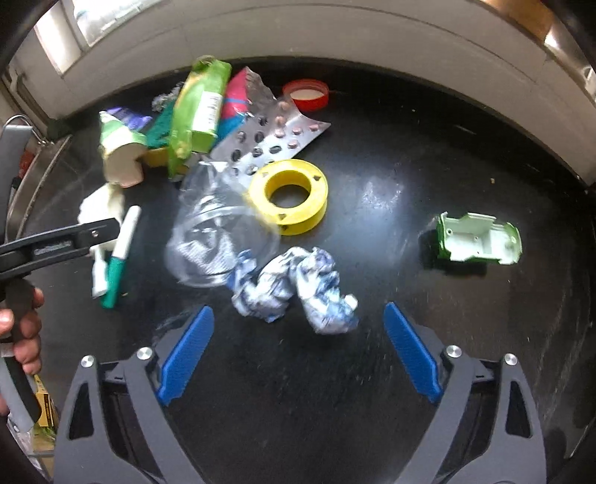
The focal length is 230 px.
### What's the 3D distance the spot at (339, 208) to the spot at (154, 366)? (Unit: millimetres) No need to be exact. Just the number.
153

### Estimate how far the spot at (394, 220) lies from the spot at (231, 95) in the physical scene. (Unit: millimetres) No need to be exact. Just the number.
181

### i need the depth for the spot at (383, 358)
(Unit: millimetres) No need to be exact. Just the number.
128

### How far does the spot at (218, 363) lie from the point of view of this shot? (Unit: millimetres) No need to be exact. Just the number.
133

### Assess if the spot at (231, 95) is at a larger distance from the camera than the spot at (154, 366).
yes

